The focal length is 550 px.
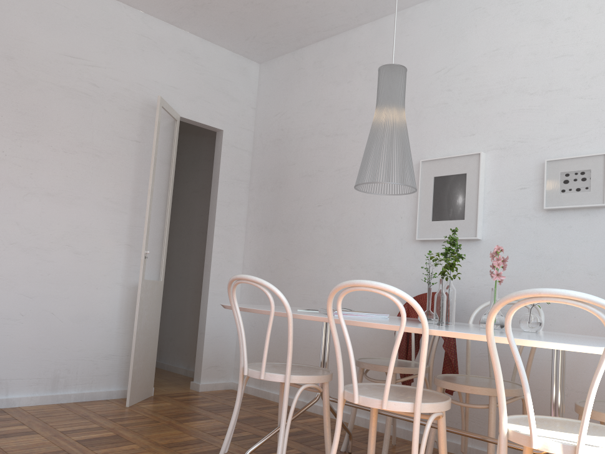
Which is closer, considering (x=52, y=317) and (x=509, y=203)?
(x=509, y=203)

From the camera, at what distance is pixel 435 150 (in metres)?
3.60

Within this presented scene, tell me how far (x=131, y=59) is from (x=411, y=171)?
2.64 m

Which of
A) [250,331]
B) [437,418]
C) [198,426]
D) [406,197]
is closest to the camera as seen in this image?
[437,418]

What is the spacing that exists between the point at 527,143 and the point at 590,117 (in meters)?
0.34

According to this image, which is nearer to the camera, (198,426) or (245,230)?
(198,426)

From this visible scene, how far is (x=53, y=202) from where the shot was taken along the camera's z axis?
376 centimetres

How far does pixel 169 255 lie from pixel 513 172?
3703mm

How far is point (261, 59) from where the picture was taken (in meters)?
4.97

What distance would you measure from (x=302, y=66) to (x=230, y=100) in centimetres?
70

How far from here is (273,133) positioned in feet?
15.8

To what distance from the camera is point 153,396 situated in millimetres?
4182

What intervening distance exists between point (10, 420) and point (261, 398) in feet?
6.02

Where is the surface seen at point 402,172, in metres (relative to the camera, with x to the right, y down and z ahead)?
(0.45, -0.25, 2.49)

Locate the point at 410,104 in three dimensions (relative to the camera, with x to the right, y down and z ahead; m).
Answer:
(0.74, -0.83, 3.80)

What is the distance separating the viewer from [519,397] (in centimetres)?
241

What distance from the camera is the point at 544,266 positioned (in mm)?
2995

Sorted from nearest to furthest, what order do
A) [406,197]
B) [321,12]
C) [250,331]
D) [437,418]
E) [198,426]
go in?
[437,418], [198,426], [406,197], [321,12], [250,331]

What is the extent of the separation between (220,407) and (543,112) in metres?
2.87

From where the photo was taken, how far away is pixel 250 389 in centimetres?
454

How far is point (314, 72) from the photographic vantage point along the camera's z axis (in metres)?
4.54

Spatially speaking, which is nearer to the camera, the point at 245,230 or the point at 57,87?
the point at 57,87

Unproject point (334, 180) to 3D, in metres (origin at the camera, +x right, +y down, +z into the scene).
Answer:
(0.25, -0.35, 4.21)
